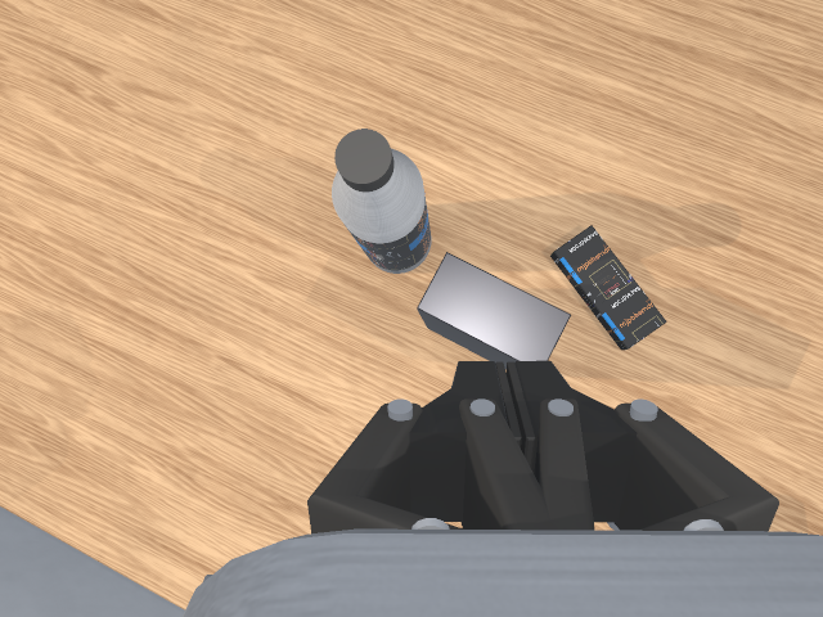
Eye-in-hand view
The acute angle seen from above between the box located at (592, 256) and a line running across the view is 55 degrees.
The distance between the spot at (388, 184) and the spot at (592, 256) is 0.21 m.
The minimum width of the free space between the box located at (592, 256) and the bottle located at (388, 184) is 0.10 m.
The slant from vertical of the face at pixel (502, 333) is 90 degrees.
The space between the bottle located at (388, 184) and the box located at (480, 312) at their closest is 0.03 m.
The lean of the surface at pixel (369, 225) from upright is 23 degrees.
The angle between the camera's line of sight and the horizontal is 82 degrees.
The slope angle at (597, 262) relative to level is 0 degrees.
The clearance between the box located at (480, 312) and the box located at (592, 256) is 0.05 m.
